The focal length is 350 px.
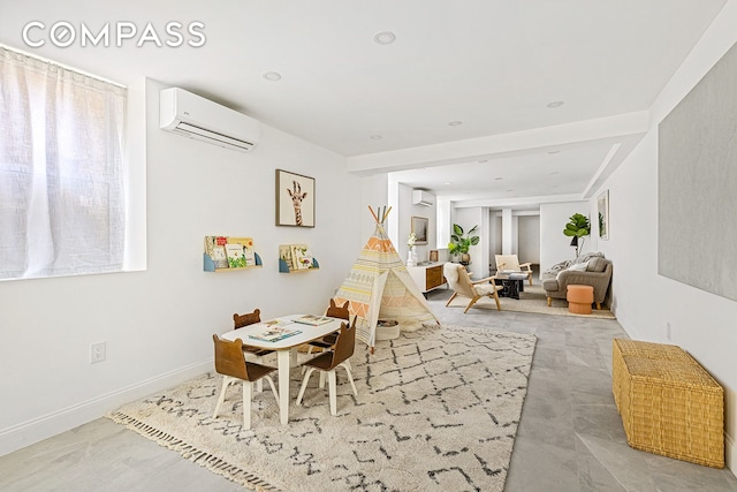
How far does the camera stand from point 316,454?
1978mm

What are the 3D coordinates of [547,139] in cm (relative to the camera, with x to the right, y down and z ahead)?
(195, -115, 383)

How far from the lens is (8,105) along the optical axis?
2.12 metres

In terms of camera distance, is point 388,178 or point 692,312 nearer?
point 692,312

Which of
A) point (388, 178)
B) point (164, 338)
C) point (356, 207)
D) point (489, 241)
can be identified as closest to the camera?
point (164, 338)

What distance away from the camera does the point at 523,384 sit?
2.95m

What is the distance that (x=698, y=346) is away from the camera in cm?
225

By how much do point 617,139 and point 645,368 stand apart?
2558 millimetres

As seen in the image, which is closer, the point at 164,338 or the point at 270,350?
the point at 270,350

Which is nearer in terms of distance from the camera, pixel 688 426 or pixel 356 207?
pixel 688 426

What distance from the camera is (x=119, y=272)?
2.57 meters

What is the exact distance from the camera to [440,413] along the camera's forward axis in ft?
8.09

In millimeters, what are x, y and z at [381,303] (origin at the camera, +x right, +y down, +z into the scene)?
(180, 782, 4793)

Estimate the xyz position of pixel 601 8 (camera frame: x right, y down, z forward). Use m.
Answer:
(1.26, -1.28, 1.91)

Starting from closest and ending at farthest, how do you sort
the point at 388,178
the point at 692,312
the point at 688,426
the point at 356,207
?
the point at 688,426, the point at 692,312, the point at 356,207, the point at 388,178

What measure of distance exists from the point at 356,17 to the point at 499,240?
1242 cm

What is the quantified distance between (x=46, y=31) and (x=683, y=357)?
4.41 metres

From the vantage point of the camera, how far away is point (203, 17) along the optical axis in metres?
1.99

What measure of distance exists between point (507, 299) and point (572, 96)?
4.90 metres

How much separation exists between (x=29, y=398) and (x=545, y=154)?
6.06 m

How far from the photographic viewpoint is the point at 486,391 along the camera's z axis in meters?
2.83

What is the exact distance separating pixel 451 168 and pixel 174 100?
15.2 feet

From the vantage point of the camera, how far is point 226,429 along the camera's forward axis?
223 cm
